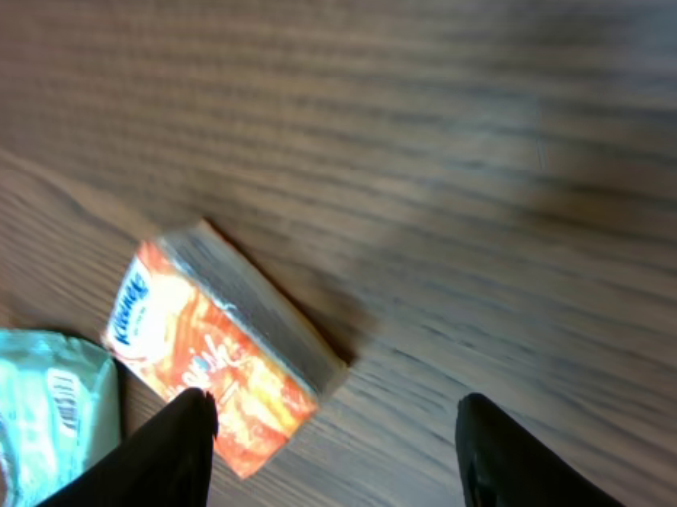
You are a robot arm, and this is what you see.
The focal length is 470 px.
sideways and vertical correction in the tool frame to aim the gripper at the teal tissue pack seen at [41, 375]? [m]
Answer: 0.127m to the left and 0.060m down
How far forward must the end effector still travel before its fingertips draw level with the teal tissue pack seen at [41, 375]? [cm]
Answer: 8.1cm
